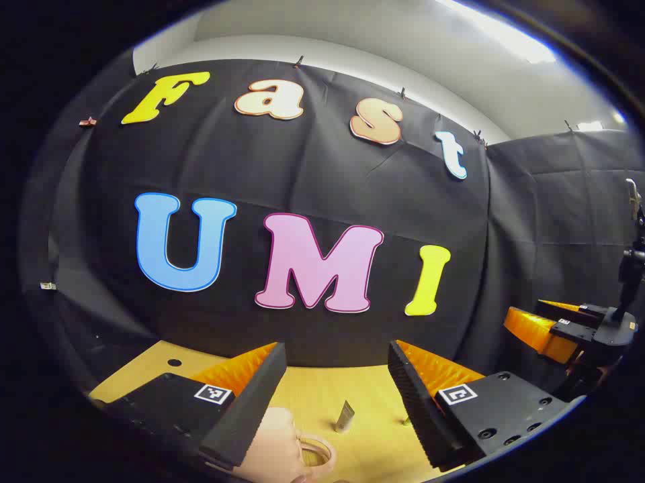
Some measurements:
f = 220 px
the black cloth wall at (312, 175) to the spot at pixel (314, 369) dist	30.1 inches
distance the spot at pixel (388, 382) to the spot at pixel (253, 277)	24.9 inches
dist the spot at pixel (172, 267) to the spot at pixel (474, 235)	45.4 inches
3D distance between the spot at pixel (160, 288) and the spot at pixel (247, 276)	13.1 inches
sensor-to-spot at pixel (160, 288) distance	21.7 inches
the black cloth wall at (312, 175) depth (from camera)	24.7 inches
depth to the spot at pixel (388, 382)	23.3 inches
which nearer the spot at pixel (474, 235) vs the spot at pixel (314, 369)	The spot at pixel (314, 369)
